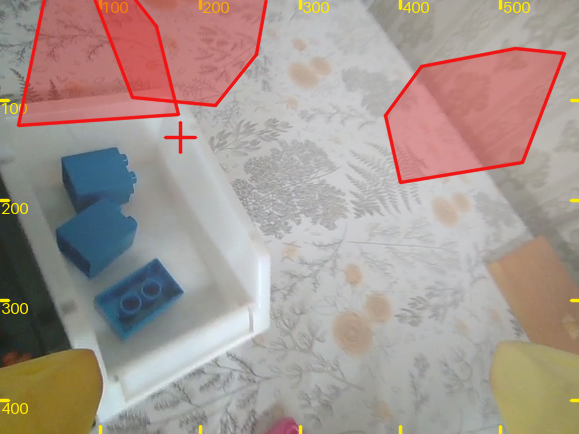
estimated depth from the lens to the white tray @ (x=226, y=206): 0.260 m
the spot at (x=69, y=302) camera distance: 0.191 m
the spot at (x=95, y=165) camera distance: 0.275 m
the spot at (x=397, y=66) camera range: 0.583 m
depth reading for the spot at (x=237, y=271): 0.275 m
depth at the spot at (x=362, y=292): 0.370 m
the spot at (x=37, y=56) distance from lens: 0.333 m
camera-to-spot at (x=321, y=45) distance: 0.523 m
